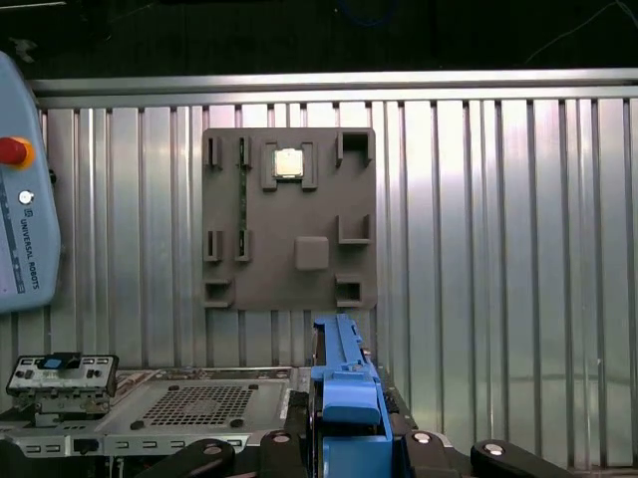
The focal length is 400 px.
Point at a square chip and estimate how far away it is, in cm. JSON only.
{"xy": [290, 162], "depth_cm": 45.5}
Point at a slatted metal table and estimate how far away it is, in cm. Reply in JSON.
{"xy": [498, 250], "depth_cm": 47.6}
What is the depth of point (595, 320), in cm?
47.5
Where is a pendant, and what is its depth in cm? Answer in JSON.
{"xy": [20, 199], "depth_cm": 43.4}
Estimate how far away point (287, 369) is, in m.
0.455
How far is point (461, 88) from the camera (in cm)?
48.1
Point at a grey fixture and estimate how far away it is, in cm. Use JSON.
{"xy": [290, 220], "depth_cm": 46.5}
